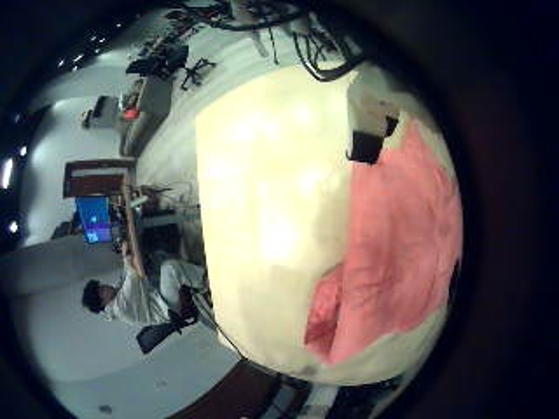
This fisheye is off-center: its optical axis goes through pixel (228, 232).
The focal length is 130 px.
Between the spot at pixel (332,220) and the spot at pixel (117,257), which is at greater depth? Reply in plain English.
the spot at pixel (117,257)
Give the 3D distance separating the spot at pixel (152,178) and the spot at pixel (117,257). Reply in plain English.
approx 1.73 m
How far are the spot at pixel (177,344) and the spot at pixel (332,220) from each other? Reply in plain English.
approx 2.19 m
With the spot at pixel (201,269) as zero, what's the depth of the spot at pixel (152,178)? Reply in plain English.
1.20 m farther.
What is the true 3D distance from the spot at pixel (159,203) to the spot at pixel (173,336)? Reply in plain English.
The distance is about 2.27 m.
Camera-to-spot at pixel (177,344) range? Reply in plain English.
Estimated at 1.38 m.
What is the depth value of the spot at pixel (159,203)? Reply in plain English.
That's 2.26 m.
